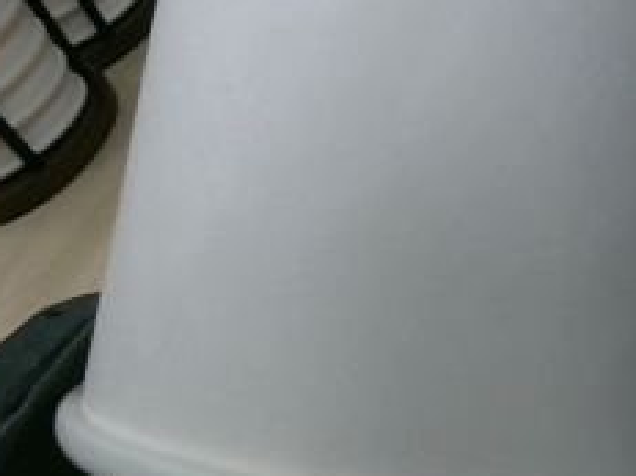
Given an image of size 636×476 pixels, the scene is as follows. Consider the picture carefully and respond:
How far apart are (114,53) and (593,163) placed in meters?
0.321

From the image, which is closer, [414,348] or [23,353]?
[414,348]

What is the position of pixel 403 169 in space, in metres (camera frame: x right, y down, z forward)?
(0.008, -0.006, 0.053)

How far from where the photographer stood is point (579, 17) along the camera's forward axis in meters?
0.055

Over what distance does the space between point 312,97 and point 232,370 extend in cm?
2.6

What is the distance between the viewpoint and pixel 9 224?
0.269 metres

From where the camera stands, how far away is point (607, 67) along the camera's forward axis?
0.056m

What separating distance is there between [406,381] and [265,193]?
0.069 ft

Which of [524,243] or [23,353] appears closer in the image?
[524,243]

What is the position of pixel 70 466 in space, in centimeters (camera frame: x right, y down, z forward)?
(-3.2, 2.9, 7.5)

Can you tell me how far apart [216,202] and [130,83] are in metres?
0.279

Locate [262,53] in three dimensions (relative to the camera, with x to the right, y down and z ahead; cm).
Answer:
(-0.5, -1.7, 5.8)

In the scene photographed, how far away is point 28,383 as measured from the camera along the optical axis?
69mm

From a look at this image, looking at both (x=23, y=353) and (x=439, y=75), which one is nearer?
(x=439, y=75)

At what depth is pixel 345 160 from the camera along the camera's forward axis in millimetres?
54

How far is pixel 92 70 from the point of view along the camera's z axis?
0.980ft

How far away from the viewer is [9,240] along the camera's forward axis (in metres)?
0.261

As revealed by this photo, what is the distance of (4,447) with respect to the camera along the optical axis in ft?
0.206

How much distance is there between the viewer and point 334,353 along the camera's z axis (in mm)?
52

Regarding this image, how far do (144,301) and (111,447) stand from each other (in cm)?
1.5

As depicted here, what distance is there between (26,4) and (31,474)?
0.844 feet
